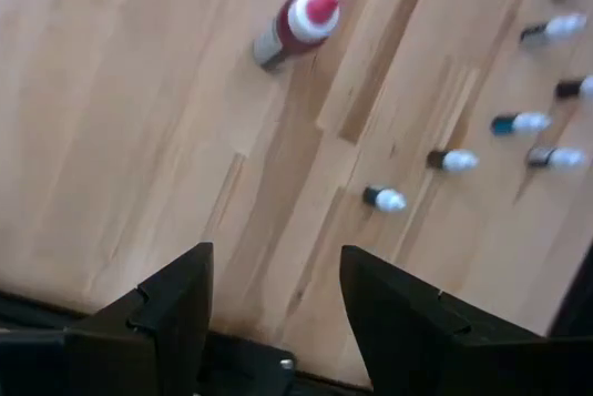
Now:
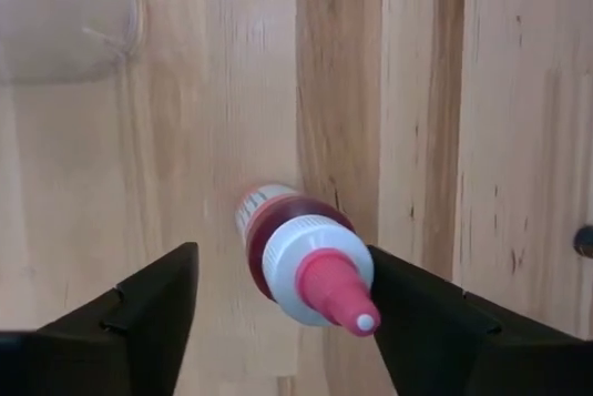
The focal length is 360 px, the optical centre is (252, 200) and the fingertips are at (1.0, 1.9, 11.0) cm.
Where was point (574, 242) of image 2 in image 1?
[427, 157]
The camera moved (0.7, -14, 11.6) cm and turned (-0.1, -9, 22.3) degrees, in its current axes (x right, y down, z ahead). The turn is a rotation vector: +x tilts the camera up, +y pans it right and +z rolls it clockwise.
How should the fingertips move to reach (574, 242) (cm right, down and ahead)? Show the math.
In image 1: (427, 157)
Lens distortion: small
Without the rotation = (427, 157) rotated by (0.1, 9, -22.3) degrees = (468, 72)
Disparity in y = 72 - 242 = -170 px
Pixels from centre = 72 - 200 = -128 px
Depth = (focal length * move down - pixels from centre * move ahead) / disparity = (360 * (-14) - (-128) * 11.6) / (-170) = (-5040 - (-1484.8)) / (-170) = -3555.2 / (-170) = 20.9 cm
Right of the camera: about 19.0 cm
Down from the camera: about 2.5 cm
From the fingertips = (right, down, depth) - fingertips = (19.0, 2.5, 20.9) - (1.0, 1.9, 11.0) = (18.0, 0.6, 9.9) cm
Would the fingertips close on that exact spot? no
